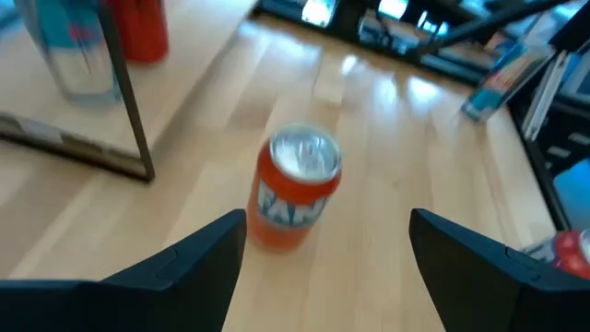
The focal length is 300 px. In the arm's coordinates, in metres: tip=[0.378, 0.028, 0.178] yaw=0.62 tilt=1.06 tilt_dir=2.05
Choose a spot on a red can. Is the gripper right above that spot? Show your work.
Red can: at (140, 14)
Spot straight below the gripper: (255, 330)
Offset right in the picture ≈ -0.153 m
Offset up in the picture ≈ 0.248 m
Picture right, in the arm's axes = (cos(yaw), sin(yaw)) = (cos(0.62), sin(0.62)) = (0.814, 0.581)
Picture up, in the arm's axes = (-sin(yaw), cos(yaw)) = (-0.581, 0.814)
Move = offset right × picture right + offset up × picture up = -0.153 × (0.814, 0.581) + 0.248 × (-0.581, 0.814) = (-0.269, 0.113) m
New position = tip + move = (0.378, 0.028) + (-0.269, 0.113) = (0.109, 0.141) m
Length of the move = √((-0.269)² + 0.113²) = 0.292 m
Lined up (within 0.02 m)? 0.292 ≥ 0.02, so no
